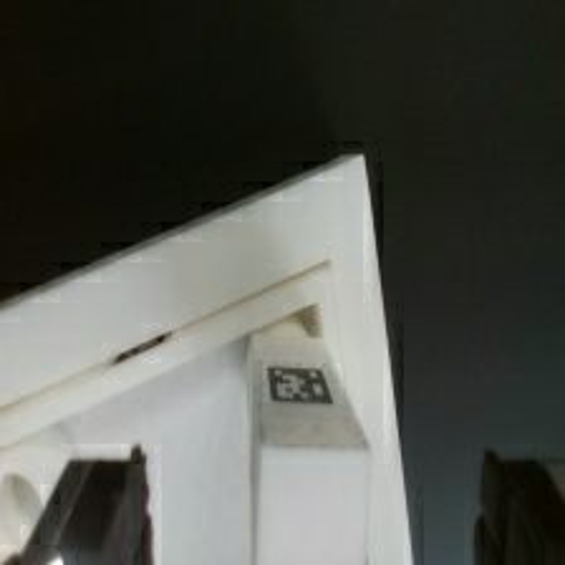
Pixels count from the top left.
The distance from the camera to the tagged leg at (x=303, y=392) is 131 millimetres.
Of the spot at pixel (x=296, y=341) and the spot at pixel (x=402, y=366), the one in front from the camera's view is the spot at pixel (x=296, y=341).
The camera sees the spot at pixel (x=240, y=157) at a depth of 185 millimetres.
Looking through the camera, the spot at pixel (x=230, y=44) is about 180 millimetres away.
